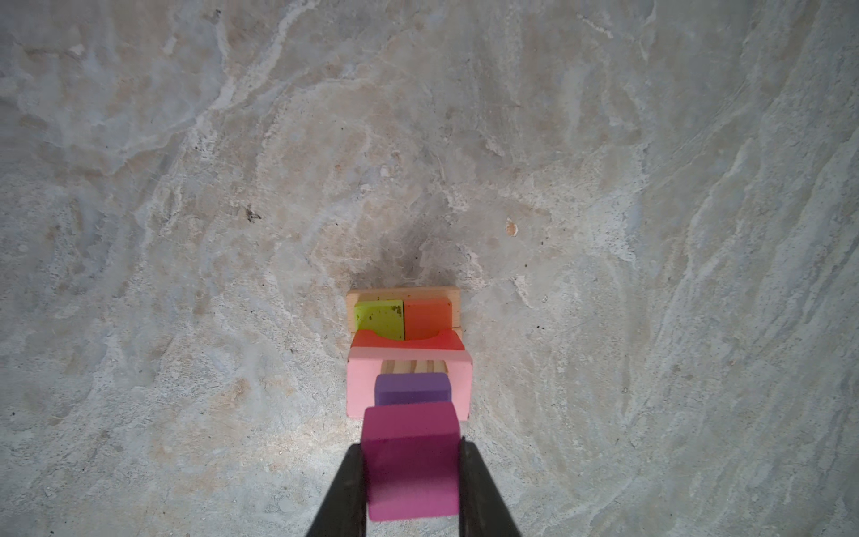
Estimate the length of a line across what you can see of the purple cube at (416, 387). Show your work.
True span ≈ 2.9 cm
Opposite edges: (374, 390), (450, 385)
Span in the image = √((450 − 374)² + (390 − 385)²) = 76 px
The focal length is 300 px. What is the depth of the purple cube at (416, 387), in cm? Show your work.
Distance = focal length × true span ÷ span in the image = 300 × 2.9 ÷ 76 = 11.4 cm
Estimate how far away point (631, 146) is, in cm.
20.5
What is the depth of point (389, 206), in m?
0.20
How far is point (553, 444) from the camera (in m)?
0.24
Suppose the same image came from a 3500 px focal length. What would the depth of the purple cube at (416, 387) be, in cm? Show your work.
Distance = focal length × true span ÷ span in the image = 3500 × 2.9 ÷ 76 = 133.6 cm
